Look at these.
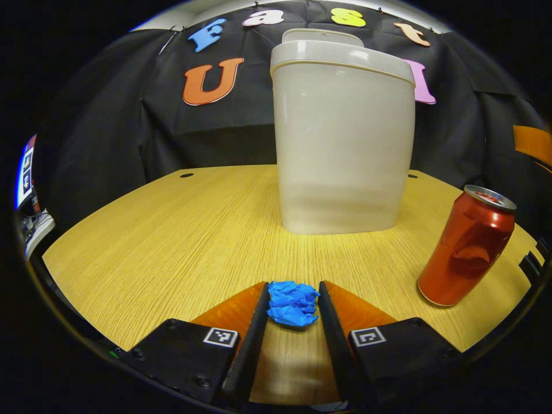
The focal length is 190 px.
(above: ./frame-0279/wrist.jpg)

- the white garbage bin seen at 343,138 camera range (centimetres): 18.1
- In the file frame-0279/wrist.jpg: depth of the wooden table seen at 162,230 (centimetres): 26.4
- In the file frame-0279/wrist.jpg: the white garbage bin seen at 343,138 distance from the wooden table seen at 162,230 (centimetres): 30.7
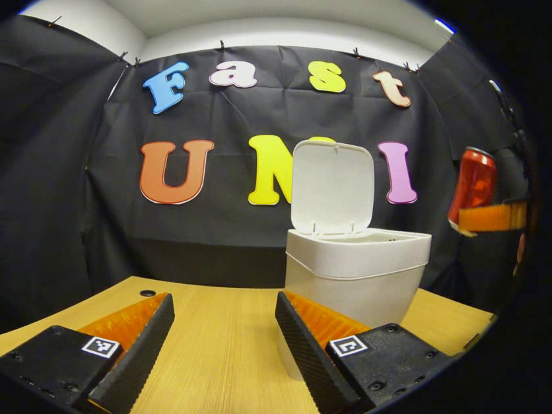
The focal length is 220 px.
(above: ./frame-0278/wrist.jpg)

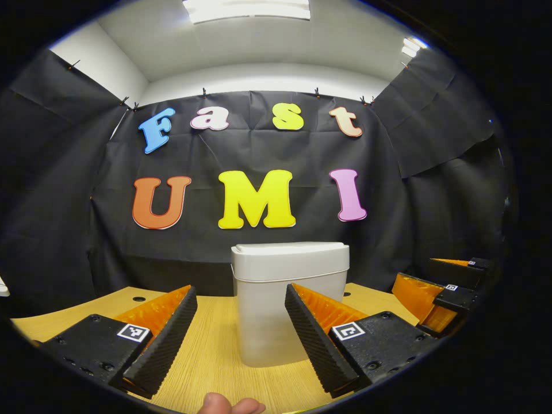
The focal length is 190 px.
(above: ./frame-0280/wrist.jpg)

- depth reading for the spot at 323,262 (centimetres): 24.1
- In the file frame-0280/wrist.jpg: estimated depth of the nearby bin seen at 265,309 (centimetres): 22.0
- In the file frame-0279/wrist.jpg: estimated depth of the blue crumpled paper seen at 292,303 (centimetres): 11.9
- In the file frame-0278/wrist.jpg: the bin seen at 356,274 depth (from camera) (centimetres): 20.2
